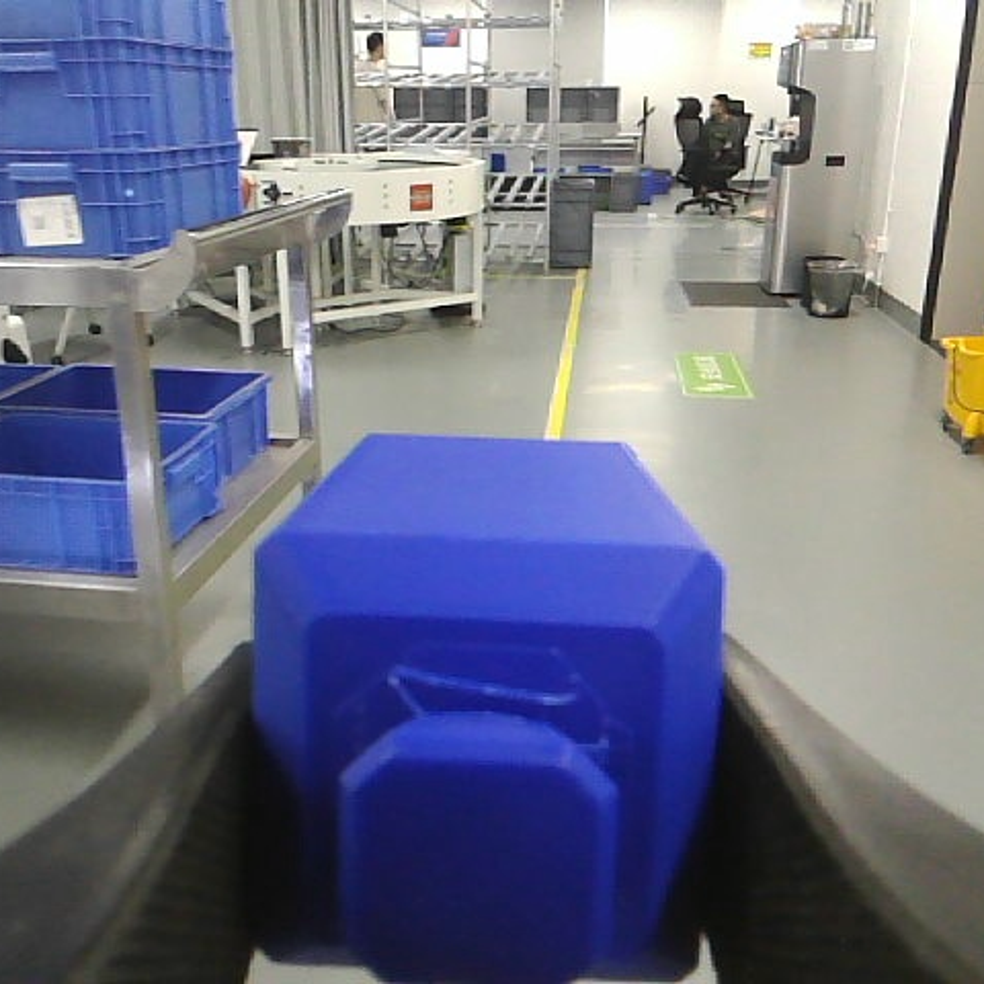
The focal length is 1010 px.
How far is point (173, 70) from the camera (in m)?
1.620
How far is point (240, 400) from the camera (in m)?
2.010
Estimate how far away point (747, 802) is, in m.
0.093
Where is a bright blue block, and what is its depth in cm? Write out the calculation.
Pixel: (490, 587)
Opposite edges: (253, 705), (721, 714)
Size in the image = √((721 - 253)² + (714 - 705)²) = 468 px
Real size ≈ 4.5 cm
Depth = focal length × real size / size in the image = 1010 × 4.5 / 468 = 9.7 cm
